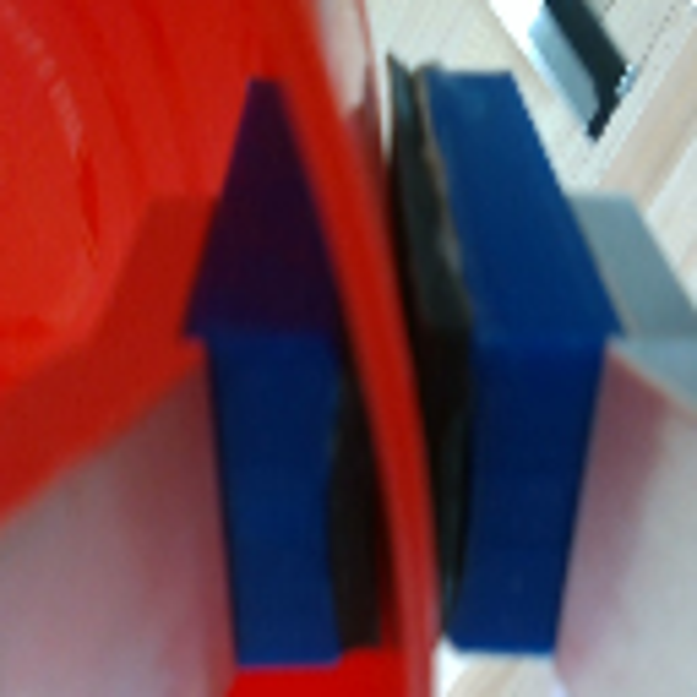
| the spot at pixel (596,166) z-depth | 37.6 cm |
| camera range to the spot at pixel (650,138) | 37.4 cm |
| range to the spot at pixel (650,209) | 38.6 cm |
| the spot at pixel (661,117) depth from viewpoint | 37.1 cm |
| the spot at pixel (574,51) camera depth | 32.9 cm |
